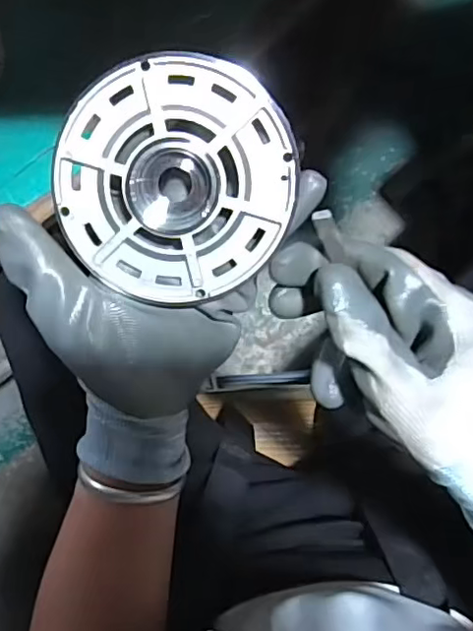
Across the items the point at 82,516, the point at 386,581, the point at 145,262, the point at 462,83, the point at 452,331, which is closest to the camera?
the point at 452,331

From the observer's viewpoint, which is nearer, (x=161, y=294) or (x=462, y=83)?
(x=161, y=294)

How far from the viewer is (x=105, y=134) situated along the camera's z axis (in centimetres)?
25.7

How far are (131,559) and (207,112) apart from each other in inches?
9.03

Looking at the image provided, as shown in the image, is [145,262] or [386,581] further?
[386,581]

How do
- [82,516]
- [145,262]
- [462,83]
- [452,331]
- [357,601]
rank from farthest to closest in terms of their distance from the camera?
[462,83] → [357,601] → [82,516] → [145,262] → [452,331]

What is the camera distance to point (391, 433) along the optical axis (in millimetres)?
257

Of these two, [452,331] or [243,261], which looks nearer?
[452,331]

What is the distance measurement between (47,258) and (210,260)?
0.076 metres

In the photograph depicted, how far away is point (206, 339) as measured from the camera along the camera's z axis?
29.9 cm

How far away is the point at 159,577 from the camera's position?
332 mm

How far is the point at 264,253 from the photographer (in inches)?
10.85

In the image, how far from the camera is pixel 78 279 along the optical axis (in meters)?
0.267

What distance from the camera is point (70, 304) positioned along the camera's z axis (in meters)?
0.265

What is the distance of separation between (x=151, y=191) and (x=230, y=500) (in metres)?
0.280

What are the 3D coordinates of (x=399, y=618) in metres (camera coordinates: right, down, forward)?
(0.086, 0.161, 0.329)

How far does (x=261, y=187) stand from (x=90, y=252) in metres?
0.085

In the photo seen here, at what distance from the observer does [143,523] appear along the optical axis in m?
0.314

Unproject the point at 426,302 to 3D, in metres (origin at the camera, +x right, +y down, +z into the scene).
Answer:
(0.077, -0.006, 0.249)

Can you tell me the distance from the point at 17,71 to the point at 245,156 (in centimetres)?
27.2

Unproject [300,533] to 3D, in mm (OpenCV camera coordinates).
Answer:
(48, 167, 468)

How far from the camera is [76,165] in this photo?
26.2 centimetres

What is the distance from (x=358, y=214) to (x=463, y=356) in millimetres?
932
